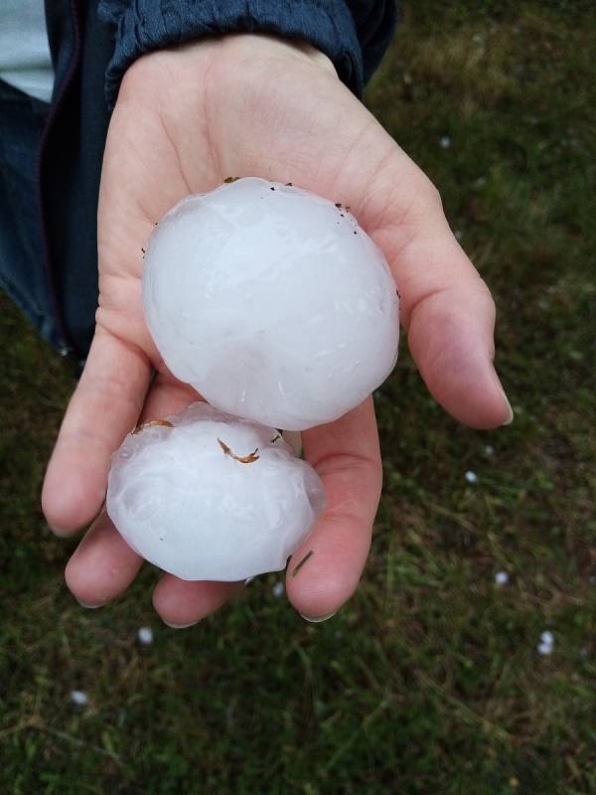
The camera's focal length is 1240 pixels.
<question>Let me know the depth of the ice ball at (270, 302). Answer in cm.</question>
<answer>29.0 cm</answer>
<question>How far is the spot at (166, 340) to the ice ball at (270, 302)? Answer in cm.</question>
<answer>3.0 cm</answer>
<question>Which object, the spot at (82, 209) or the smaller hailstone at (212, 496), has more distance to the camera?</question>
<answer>the spot at (82, 209)</answer>
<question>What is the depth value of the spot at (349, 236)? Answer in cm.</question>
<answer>29.8 cm</answer>
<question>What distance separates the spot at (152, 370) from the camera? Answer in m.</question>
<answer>0.340 m</answer>
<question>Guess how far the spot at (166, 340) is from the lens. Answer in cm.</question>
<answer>30.3 cm</answer>
